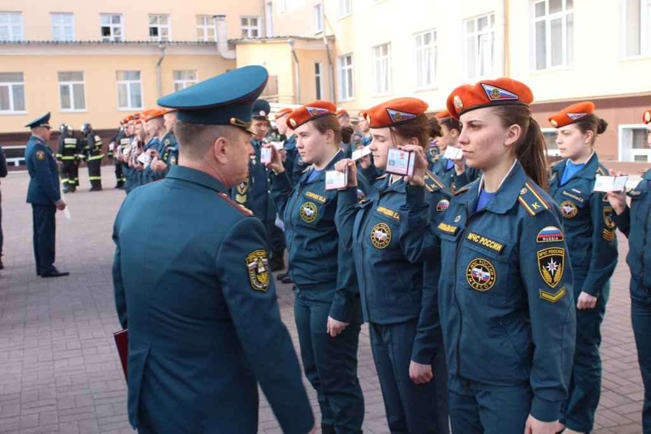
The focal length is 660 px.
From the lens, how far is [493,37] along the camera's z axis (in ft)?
64.4

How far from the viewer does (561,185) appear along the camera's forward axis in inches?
185

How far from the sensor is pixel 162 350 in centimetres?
235

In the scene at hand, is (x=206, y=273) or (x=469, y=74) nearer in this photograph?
(x=206, y=273)

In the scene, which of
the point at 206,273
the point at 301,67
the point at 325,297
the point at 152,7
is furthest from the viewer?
the point at 152,7

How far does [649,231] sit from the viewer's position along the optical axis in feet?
12.9

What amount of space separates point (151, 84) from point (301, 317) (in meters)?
33.8

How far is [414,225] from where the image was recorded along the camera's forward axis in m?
3.37

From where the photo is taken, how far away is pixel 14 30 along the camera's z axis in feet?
120

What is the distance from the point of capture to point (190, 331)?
2297mm

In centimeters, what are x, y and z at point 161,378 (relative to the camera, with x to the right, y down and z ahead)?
(-59, 58, 237)

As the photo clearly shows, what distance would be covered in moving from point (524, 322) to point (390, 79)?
80.1ft

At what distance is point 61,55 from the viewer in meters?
33.8

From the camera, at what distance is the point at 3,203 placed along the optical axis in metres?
19.9

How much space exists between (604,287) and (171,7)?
127 ft

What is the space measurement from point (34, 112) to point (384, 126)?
112ft

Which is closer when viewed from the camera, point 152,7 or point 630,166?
point 630,166

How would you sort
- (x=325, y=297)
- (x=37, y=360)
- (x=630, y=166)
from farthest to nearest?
1. (x=630, y=166)
2. (x=37, y=360)
3. (x=325, y=297)

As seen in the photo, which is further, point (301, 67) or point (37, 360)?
point (301, 67)

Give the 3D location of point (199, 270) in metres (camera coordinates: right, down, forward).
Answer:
(-0.43, 0.18, 2.23)

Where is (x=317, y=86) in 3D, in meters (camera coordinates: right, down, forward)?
(-0.39, -6.44, 32.31)

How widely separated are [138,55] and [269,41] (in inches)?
321

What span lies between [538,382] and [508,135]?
1.03 meters
